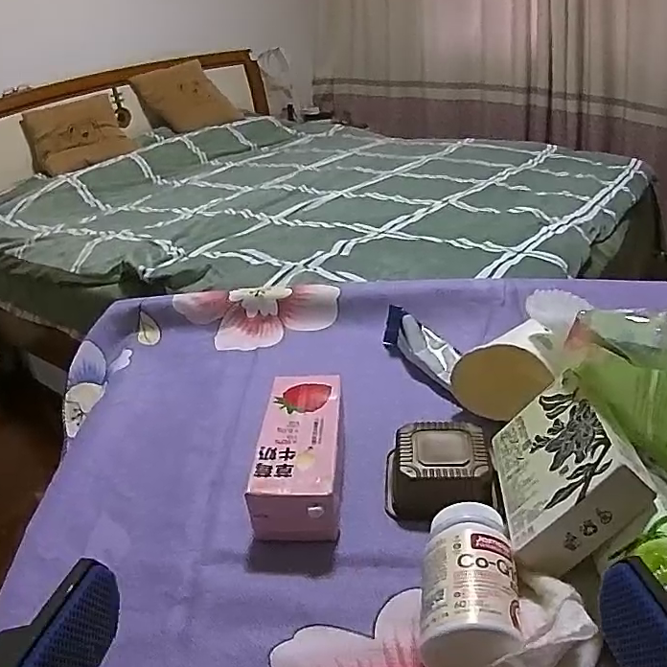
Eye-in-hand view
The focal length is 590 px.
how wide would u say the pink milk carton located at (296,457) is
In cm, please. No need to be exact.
Probably around 5cm.
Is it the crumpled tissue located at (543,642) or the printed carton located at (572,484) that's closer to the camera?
The crumpled tissue is closer.
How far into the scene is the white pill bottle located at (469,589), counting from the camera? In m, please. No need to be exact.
Its depth is about 0.25m.
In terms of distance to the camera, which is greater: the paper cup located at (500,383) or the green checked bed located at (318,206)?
The green checked bed is farther.
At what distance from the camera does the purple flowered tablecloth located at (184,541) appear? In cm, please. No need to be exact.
Around 35cm.
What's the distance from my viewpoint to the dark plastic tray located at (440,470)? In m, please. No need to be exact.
Close to 0.35m.
